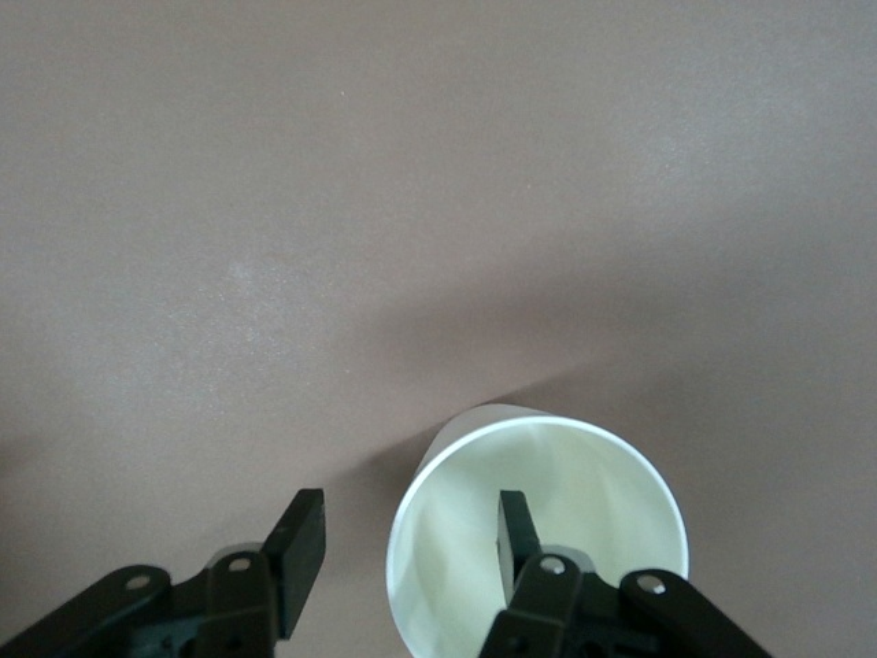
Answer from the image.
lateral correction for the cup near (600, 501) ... Right.
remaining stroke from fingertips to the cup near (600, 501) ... 2 cm.
